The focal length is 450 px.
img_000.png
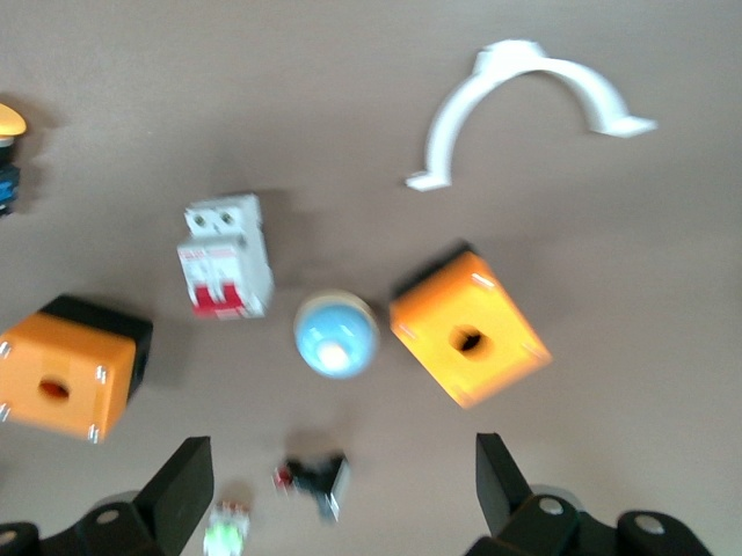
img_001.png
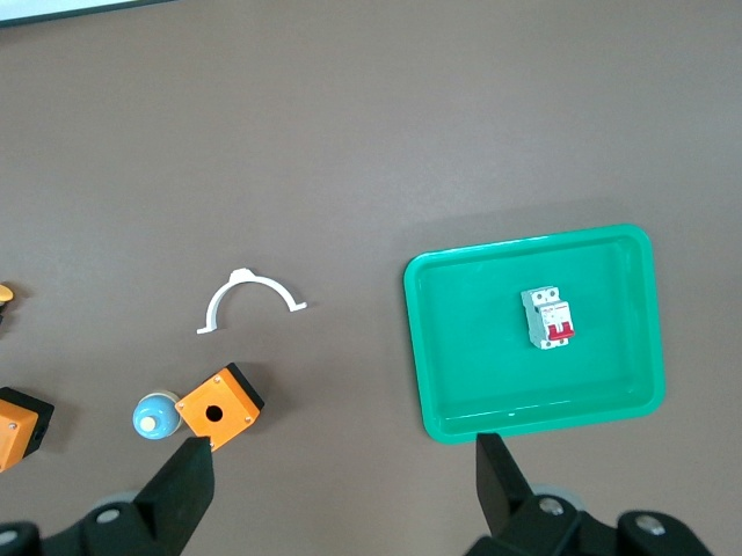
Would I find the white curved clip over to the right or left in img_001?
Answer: left
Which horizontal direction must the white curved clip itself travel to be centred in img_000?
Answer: left
